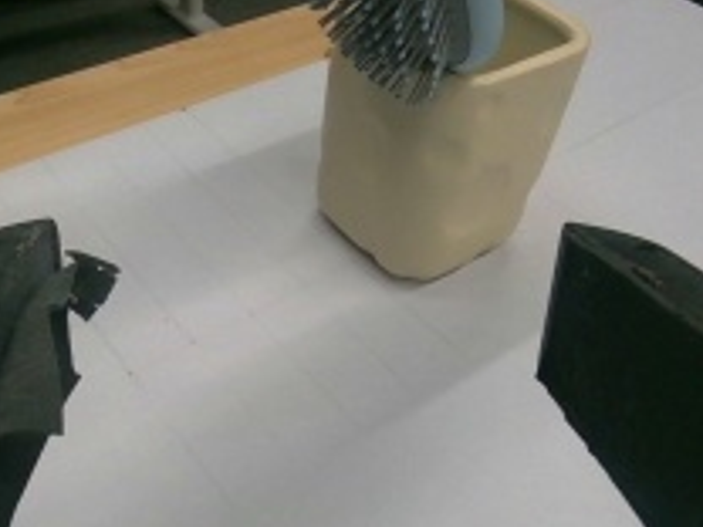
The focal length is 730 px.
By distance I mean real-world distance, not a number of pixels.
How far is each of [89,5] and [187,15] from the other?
0.911 ft

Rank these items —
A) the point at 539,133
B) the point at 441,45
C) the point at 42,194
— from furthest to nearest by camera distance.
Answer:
the point at 42,194 → the point at 539,133 → the point at 441,45

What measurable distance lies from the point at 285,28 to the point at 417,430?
35.7 cm

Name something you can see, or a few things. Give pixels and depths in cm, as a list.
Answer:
- cup [451, 143]: 28.4 cm

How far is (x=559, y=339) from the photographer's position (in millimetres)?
110

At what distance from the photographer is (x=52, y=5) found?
1849 millimetres

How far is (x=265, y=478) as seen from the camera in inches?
10.33

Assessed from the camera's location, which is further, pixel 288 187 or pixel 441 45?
pixel 288 187

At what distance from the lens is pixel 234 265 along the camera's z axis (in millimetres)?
339

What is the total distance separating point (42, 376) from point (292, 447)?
19.6cm

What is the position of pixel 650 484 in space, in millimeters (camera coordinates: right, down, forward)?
(36, 27, 91)

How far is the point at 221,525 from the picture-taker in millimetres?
247

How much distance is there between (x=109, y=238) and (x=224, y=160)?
0.274 feet

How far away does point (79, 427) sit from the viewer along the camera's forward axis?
0.265m

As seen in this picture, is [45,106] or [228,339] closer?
[228,339]

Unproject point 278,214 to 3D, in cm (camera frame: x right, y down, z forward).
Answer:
(-3.8, -2.4, 36.9)

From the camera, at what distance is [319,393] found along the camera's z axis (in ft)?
0.964

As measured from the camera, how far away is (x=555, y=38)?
31.5 centimetres
